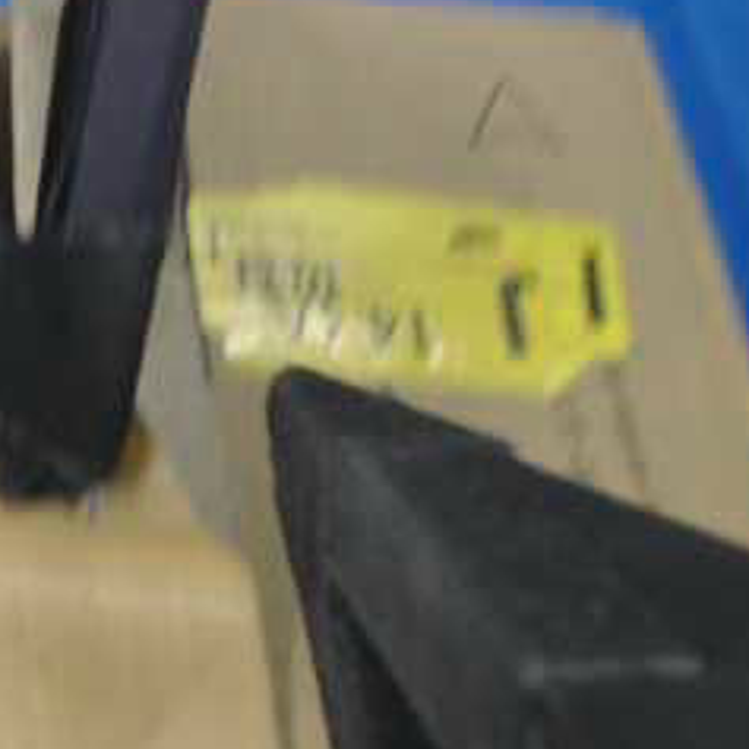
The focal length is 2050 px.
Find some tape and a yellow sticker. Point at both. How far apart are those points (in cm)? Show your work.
Tape: at (93, 725), depth ≈ 23.0 cm
Yellow sticker: at (393, 295), depth ≈ 28.0 cm
Difference across the image ≈ 6.3 cm
Depth difference = 28.0 - 23.0 = 5.0 cm
Distance = sqrt(difference across the image^2 + depth difference^2) = sqrt(6.3^2 + 5.0^2) = 8.0 cm
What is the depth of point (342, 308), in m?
0.277
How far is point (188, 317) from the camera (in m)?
0.272
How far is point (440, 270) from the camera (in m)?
0.284
